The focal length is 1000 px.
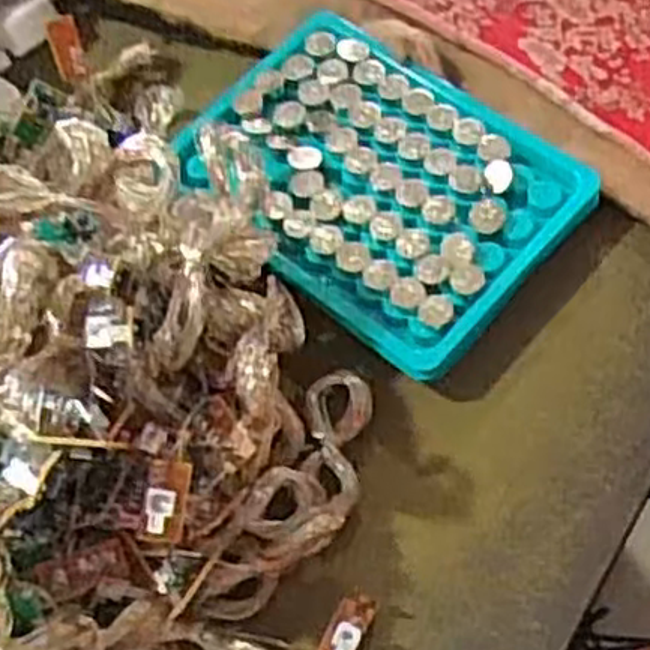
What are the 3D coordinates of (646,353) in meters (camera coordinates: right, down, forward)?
(0.106, 0.009, 0.319)

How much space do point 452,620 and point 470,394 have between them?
75 millimetres

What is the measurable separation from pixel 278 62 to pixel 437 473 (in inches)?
6.55

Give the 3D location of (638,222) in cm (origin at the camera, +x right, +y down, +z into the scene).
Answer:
(10.9, -3.5, 33.8)

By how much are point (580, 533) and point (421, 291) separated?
0.302 feet

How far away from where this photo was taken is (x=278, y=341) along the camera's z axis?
300mm

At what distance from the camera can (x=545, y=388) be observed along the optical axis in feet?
1.048

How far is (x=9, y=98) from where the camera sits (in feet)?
1.335

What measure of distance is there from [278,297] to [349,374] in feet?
0.111

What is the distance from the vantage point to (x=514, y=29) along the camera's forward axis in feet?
1.259

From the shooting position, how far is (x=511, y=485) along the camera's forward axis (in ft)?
0.995

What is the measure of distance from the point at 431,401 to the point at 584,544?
68 mm

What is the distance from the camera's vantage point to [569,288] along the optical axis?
0.340m

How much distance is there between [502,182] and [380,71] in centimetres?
6.6

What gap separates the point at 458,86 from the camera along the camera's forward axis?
36.6 cm

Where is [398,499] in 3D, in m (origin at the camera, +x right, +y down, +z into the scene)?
(0.023, 0.055, 0.308)

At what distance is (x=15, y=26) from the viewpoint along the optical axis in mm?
413

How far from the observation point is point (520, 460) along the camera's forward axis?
0.307 meters
